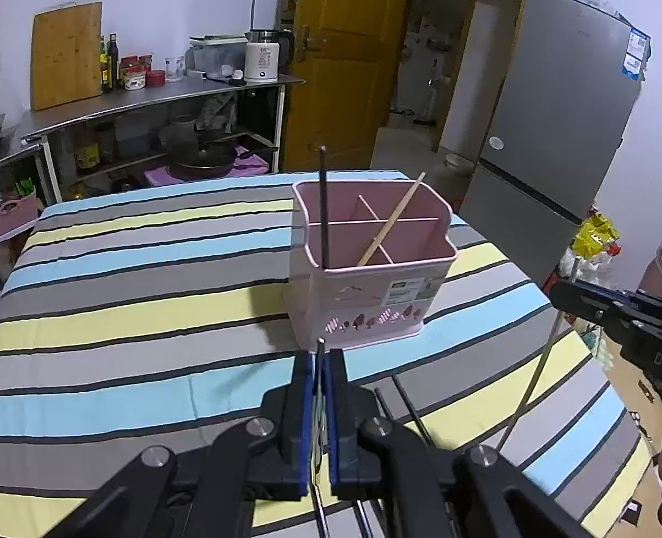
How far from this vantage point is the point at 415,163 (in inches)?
107.37

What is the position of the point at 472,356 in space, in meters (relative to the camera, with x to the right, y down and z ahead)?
(0.162, 0.099, 0.353)

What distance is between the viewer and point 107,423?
0.742ft

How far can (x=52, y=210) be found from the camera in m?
0.455

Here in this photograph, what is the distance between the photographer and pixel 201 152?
135.7 centimetres

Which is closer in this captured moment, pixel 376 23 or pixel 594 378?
pixel 594 378

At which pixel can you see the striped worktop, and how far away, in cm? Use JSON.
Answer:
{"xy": [129, 312], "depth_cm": 31.9}

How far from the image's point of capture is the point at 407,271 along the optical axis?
0.294 meters

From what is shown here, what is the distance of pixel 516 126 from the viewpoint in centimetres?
103.6

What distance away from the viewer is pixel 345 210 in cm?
34.1

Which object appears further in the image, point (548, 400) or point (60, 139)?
point (60, 139)

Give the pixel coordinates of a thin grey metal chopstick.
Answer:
(318, 423)

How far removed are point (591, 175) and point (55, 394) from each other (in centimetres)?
143.9

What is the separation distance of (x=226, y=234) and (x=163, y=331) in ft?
0.587

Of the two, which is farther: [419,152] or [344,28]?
[419,152]

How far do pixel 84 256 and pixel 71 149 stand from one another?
1.100 m

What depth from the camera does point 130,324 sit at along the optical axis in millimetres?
310

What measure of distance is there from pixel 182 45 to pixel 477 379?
1729mm

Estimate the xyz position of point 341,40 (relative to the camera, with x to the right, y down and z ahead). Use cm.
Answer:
(6.7, -120.2, 149.4)
